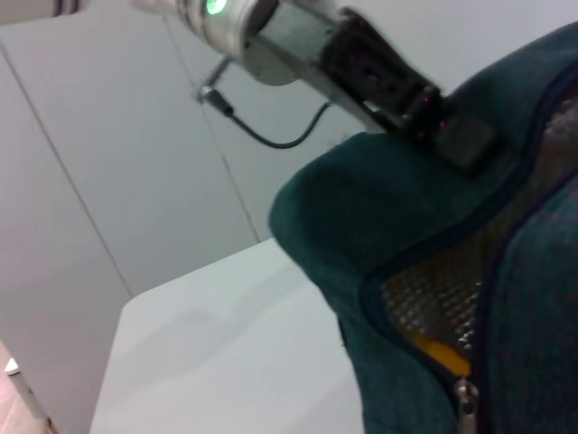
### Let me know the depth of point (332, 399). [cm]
Approximately 38.7cm.

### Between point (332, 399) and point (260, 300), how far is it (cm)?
About 19.9cm apart.

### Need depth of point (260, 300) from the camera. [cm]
57.1cm from the camera.

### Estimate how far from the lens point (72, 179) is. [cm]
Maybe 131.9cm.

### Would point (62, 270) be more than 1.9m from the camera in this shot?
No.

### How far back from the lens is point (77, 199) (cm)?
It's 134.0cm away.

